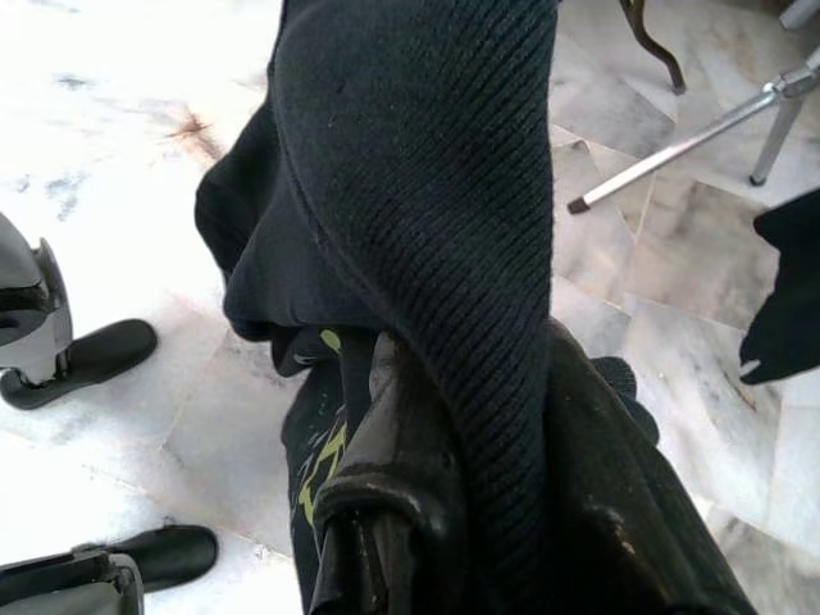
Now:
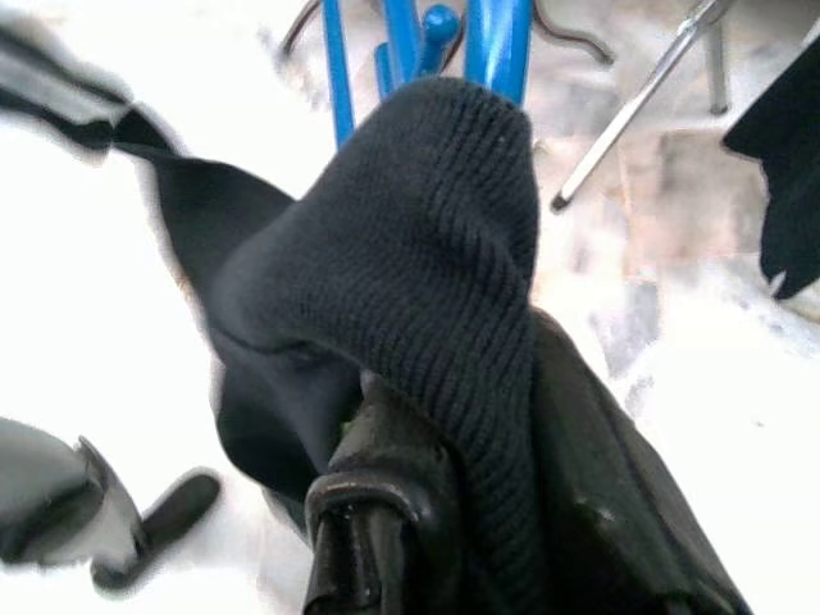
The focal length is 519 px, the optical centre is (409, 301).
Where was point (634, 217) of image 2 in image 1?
[638, 248]
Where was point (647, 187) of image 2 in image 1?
[661, 226]
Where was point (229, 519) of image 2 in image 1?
[156, 379]
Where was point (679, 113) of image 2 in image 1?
[719, 168]
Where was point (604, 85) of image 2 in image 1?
[663, 111]
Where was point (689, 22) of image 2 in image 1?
[772, 86]
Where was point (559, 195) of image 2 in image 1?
[581, 199]
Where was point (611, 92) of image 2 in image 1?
[667, 123]
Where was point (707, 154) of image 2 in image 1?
[727, 218]
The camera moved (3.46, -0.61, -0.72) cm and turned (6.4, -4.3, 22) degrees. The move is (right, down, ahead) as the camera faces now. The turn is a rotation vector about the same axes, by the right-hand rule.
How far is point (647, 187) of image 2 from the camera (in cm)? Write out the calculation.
Match in image 1: (661, 226)
Lens distortion: small
Without the rotation = (661, 226) rotated by (-6.4, 4.3, -22) degrees = (667, 184)
Disparity in x = 667 - 647 = 20 px
Pixels from centre = 667 - 409 = 258 px
Depth = (focal length * move right - pixels from centre * move ahead) / disparity = (519 * 3.46 - 258 * (-0.72)) / 20 = (1795.74 - (-185.76)) / 20 = 1981.5 / 20 = 99.1 cm
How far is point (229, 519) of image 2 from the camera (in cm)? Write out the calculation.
Match in image 1: (156, 379)
Lens distortion: small
Without the rotation = (156, 379) rotated by (-6.4, 4.3, -22) degrees = (252, 518)
Disparity in x = 252 - 229 = 23 px
Pixels from centre = 252 - 409 = -157 px
Depth = (focal length * move right - pixels from centre * move ahead) / disparity = (519 * 3.46 - (-157) * (-0.72)) / 23 = (1795.74 - 113.04) / 23 = 1682.7 / 23 = 73.2 cm
